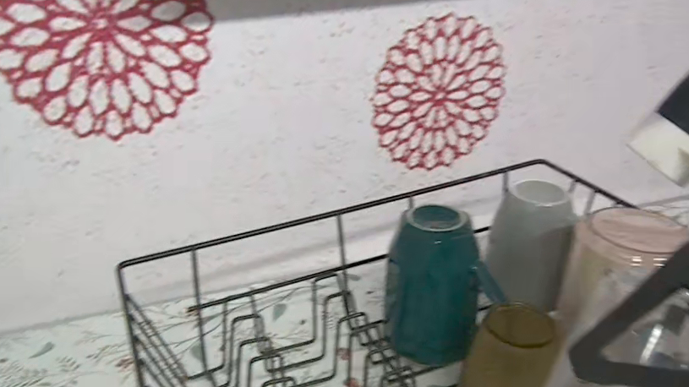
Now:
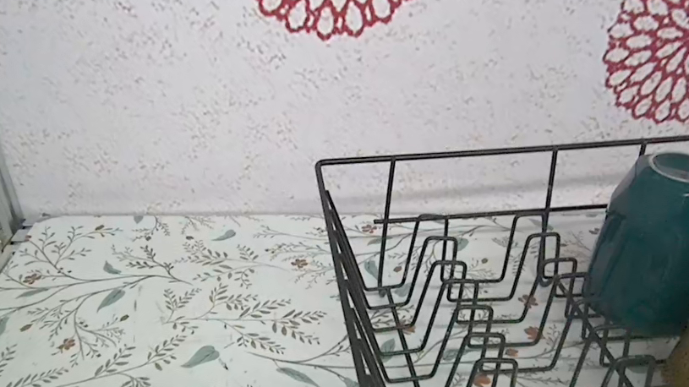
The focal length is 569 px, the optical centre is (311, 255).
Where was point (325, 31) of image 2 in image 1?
[114, 132]
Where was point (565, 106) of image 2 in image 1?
[351, 168]
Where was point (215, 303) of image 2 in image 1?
out of view
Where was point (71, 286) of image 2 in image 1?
out of view
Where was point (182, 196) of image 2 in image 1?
out of view
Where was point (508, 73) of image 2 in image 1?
[296, 147]
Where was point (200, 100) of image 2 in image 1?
out of view
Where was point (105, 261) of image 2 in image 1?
out of view
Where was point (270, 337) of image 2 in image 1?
out of view
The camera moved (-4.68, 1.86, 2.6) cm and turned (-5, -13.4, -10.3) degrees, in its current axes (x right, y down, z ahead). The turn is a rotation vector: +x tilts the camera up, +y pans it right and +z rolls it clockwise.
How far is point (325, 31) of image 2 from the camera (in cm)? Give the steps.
Match in image 1: (114, 132)
Lens distortion: small, but non-square pixels can throw off triangulation
Depth ~ 54.0 cm
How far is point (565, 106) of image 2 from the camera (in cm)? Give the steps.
Match in image 1: (351, 168)
Lens distortion: small, but non-square pixels can throw off triangulation
Depth ~ 58.2 cm
